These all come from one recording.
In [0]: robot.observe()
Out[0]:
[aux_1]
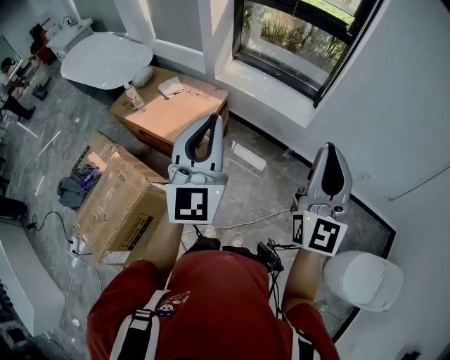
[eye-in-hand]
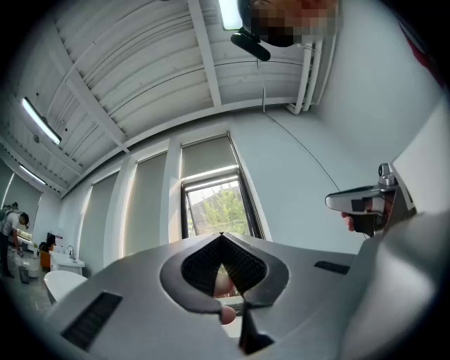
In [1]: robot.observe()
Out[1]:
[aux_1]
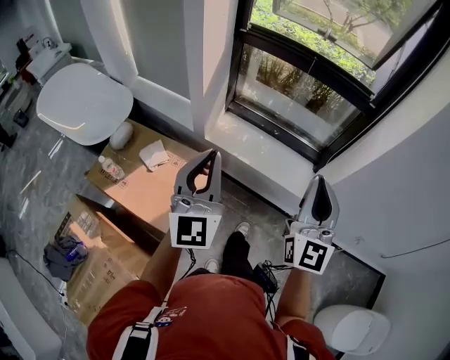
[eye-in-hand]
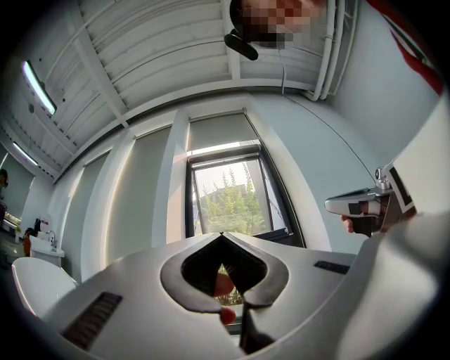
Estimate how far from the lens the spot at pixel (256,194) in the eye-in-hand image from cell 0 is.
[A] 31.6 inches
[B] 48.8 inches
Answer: [A]
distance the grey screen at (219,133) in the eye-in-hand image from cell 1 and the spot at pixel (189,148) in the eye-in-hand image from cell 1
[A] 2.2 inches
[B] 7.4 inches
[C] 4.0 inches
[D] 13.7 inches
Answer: [D]
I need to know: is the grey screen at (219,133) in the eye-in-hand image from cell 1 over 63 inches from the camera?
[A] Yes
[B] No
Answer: [B]
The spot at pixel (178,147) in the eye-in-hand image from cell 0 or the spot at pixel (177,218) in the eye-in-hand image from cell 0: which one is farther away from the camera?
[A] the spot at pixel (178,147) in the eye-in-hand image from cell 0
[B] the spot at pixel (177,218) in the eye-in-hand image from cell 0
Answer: [A]
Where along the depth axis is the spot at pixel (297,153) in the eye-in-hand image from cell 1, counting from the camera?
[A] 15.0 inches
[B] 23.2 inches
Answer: [B]
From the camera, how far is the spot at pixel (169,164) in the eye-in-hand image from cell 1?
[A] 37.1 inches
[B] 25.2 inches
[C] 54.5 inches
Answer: [B]
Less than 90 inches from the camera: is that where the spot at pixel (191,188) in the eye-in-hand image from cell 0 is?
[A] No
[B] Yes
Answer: [B]
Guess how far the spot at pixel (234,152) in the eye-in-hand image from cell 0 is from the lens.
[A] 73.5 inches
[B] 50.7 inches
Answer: [B]
